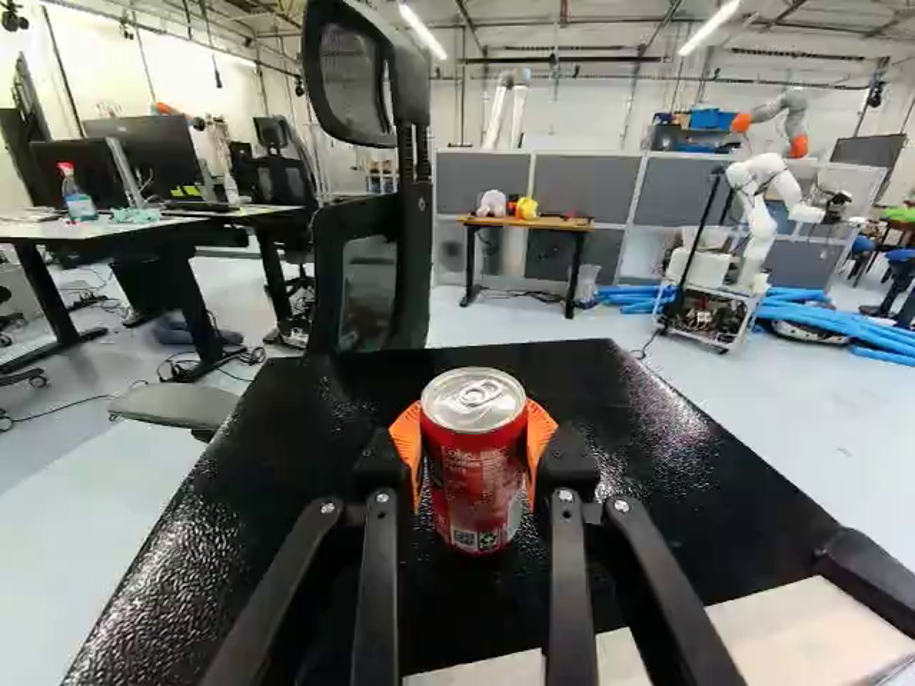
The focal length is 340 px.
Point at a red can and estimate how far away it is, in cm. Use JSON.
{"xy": [472, 406], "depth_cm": 17.0}
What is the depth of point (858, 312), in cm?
304.9
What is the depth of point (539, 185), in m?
2.823
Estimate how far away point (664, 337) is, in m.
2.541
